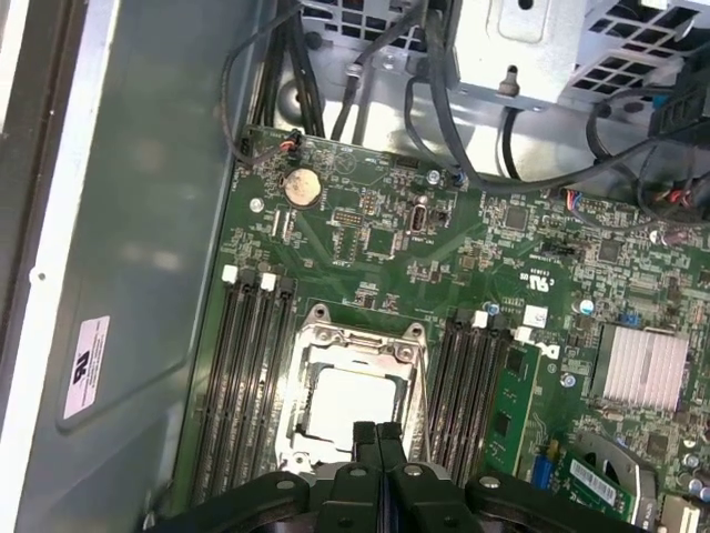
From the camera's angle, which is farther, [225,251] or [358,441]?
[225,251]

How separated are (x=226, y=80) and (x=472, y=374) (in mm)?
199

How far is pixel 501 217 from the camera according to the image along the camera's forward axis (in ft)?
0.825

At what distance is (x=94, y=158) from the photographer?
0.101 m

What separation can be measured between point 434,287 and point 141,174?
16.3cm

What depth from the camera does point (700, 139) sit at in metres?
0.201

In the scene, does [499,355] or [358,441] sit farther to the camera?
[499,355]

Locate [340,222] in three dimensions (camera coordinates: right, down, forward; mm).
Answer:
(-7, -27, 248)

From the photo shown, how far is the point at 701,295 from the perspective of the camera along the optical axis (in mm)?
256

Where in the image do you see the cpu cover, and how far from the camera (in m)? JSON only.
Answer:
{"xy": [359, 348], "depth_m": 0.243}

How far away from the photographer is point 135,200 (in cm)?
14.1

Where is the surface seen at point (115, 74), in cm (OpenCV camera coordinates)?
(-5.6, -4.7, 10.4)

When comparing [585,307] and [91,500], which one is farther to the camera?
[585,307]

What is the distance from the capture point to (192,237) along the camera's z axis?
0.681 ft

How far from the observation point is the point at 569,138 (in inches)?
10.48

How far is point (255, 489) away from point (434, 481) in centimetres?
4.2

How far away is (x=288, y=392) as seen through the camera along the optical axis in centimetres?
24.5

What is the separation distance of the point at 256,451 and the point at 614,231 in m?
0.238
